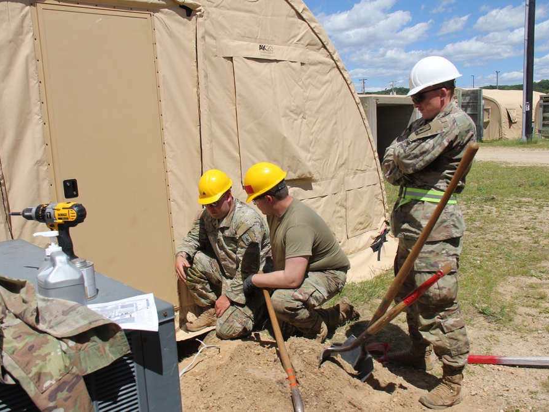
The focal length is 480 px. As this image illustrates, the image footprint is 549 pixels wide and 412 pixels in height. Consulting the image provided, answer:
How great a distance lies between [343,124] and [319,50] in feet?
2.71

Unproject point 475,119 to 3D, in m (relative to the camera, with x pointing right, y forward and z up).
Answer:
(9.22, 22.10, 3.96)

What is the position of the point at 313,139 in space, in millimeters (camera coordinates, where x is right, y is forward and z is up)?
(392, 4842, 666)

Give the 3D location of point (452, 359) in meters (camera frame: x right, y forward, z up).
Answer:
(1.05, 2.86, -0.91)

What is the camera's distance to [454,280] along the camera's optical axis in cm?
278

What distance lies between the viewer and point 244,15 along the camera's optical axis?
164 inches

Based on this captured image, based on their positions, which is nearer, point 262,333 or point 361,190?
point 262,333

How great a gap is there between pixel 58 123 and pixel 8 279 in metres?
1.92

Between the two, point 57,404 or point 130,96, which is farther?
point 130,96

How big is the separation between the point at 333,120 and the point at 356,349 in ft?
8.68

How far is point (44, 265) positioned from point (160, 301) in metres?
0.46

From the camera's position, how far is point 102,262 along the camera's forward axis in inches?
141

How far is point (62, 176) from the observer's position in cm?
336

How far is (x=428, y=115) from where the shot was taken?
288 cm

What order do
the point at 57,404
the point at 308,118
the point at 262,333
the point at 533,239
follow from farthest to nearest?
the point at 533,239, the point at 308,118, the point at 262,333, the point at 57,404

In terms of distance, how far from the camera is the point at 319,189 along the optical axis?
195 inches

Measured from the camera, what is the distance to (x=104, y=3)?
3452mm

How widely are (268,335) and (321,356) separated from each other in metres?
0.65

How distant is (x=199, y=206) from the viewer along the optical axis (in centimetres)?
409

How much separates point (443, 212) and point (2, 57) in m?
2.94

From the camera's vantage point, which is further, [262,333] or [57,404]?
[262,333]

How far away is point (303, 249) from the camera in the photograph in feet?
10.6

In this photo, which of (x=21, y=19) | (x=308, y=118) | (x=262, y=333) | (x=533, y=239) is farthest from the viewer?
(x=533, y=239)
